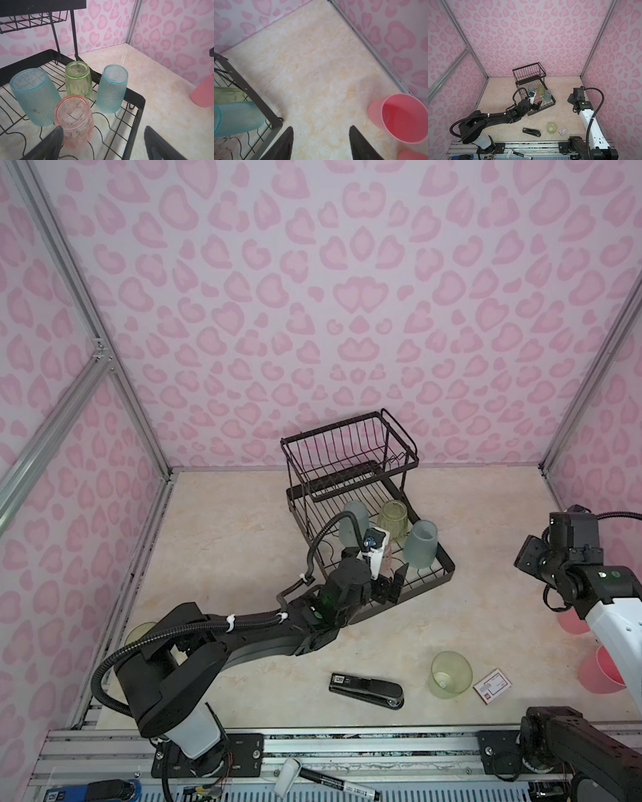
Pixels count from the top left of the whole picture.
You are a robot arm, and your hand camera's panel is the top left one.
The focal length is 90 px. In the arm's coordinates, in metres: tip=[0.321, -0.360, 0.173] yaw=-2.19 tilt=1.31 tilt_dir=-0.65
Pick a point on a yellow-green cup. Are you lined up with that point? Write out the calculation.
Yellow-green cup: at (78, 83)
Where the gripper would land, going straight down: (94, 159)
Error right in the image: about -0.054 m
Error up in the image: about 0.125 m
Image right, in the arm's axes = (cos(yaw), sin(yaw)) = (cos(-2.19), sin(-2.19)) = (-0.580, -0.814)
Image up, in the arm's axes = (-sin(yaw), cos(yaw)) = (0.814, -0.580)
Move = error right * image right + error up * image up = -0.054 * (-0.580, -0.814) + 0.125 * (0.814, -0.580) = (0.133, -0.029) m
Goal = tip + move = (0.321, -0.360) + (0.133, -0.029) = (0.454, -0.389) m
Length of the move = sqrt(0.133^2 + (-0.029)^2) = 0.136 m
Lined up (within 0.02 m)? 0.136 >= 0.02, so no
